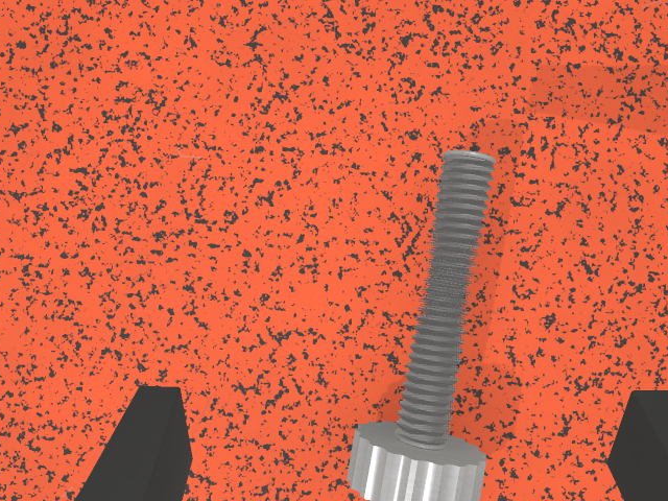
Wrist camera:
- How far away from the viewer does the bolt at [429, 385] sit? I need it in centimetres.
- 21.7 centimetres.
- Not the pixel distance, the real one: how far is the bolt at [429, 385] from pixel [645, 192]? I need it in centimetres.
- 12.1 centimetres.
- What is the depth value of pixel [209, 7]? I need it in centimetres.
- 24.9 centimetres.
